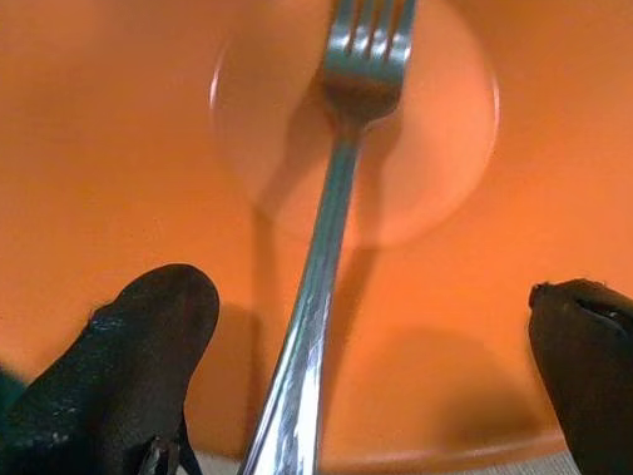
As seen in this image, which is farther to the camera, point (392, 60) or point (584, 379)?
point (392, 60)

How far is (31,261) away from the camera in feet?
0.38

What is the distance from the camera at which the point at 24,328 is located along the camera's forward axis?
0.11m

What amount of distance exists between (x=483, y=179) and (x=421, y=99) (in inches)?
1.23

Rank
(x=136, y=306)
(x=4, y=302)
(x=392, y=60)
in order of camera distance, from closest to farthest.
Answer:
1. (x=136, y=306)
2. (x=4, y=302)
3. (x=392, y=60)

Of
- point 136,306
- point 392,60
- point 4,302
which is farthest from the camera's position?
point 392,60

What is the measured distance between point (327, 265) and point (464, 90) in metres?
0.08

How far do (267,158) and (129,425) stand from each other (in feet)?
0.34

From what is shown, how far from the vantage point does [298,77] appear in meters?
0.16

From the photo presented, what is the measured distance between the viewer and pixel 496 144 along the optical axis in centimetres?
15.7

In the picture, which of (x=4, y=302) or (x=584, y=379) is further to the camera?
(x=4, y=302)

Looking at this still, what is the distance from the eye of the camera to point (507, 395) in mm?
107

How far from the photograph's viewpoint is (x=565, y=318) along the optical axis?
88 millimetres

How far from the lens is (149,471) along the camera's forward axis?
7.3cm

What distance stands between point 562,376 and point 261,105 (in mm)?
115

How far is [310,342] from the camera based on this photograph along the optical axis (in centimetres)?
9.9

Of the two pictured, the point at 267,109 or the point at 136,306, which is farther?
the point at 267,109

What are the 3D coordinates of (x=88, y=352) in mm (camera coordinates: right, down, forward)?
(-30, 15, 67)

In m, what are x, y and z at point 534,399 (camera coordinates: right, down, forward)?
(0.045, 0.034, 0.103)

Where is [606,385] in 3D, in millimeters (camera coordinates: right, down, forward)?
(45, 23, 77)

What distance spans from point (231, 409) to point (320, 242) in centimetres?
4.2

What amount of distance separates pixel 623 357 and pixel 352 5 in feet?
0.41

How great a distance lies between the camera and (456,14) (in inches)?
6.19
